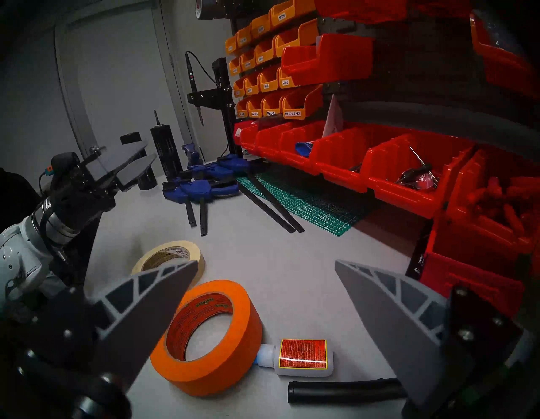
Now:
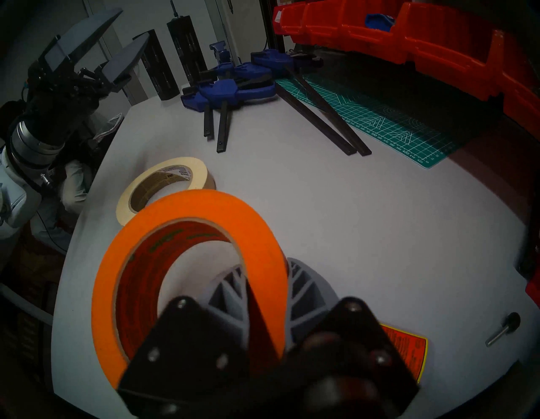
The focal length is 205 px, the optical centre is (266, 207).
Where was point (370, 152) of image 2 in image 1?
[303, 230]
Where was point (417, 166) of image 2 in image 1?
[332, 236]
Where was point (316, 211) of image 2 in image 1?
[274, 270]
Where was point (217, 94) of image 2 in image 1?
[196, 191]
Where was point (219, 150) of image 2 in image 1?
[202, 234]
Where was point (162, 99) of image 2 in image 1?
[141, 189]
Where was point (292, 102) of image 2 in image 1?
[250, 197]
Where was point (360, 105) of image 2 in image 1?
[297, 197]
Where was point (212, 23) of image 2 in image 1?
[176, 116]
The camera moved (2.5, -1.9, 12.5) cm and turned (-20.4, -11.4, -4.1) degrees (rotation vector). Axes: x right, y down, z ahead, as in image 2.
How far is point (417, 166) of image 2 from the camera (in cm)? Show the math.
Match in image 1: (332, 236)
Lens distortion: too large to triangulate
Depth ≈ 20.3 cm
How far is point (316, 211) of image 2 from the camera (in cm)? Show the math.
Match in image 1: (274, 270)
Lens distortion: small
Corrected for the turn = (274, 270) rotated by (20.4, 11.4, 4.1) degrees = (313, 197)
Parallax in y = 197 - 211 = -14 px
Pixels from centre = 197 - 207 = -10 px
Depth = (focal length * move down - pixels from centre * move ahead) / parallax = (205 * (-1.9) - (-10) * 12.5) / (-14) = (-389.5 - (-125)) / (-14) = -264.5 / (-14) = 18.9 cm
